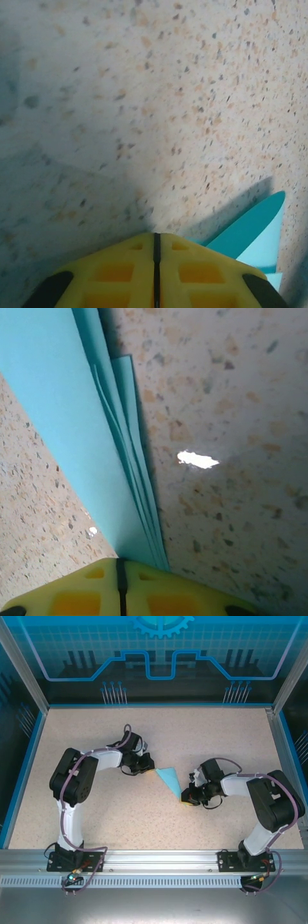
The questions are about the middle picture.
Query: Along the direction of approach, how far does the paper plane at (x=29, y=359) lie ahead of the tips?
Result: ~0.015 m.
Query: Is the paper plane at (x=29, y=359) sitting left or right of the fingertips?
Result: Left.
